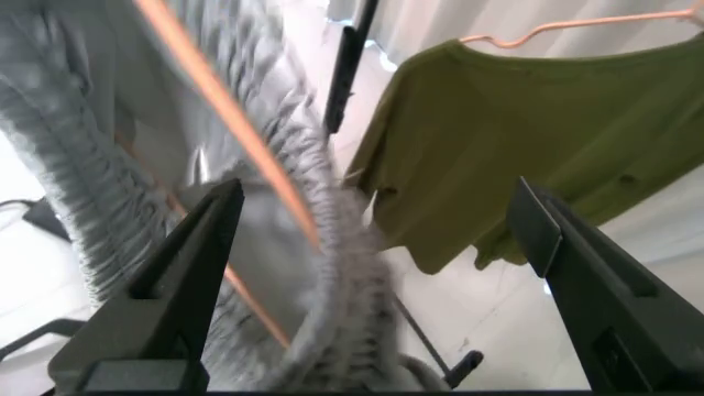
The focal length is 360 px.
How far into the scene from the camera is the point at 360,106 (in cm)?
149.3

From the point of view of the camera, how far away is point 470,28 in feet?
3.98

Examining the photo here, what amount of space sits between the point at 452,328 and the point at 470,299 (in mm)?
124

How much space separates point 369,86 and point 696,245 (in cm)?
120.7

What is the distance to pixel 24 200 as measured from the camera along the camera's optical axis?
40.76 inches

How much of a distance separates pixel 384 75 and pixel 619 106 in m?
1.33

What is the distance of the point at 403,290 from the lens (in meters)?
1.18

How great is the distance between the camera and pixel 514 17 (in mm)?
1071

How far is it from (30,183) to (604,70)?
140.7 centimetres

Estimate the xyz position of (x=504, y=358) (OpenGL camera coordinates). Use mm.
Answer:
(518, -535, -1169)

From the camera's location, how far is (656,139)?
1.222 ft

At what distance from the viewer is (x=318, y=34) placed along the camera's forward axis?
1.60m

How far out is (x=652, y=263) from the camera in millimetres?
1028

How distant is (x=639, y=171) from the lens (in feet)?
1.36

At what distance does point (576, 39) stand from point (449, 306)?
88.5 cm

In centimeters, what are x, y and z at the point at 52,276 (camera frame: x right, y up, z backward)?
(-82.9, -22.2, -97.8)

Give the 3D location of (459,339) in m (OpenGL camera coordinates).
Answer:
(0.364, -0.468, -1.163)
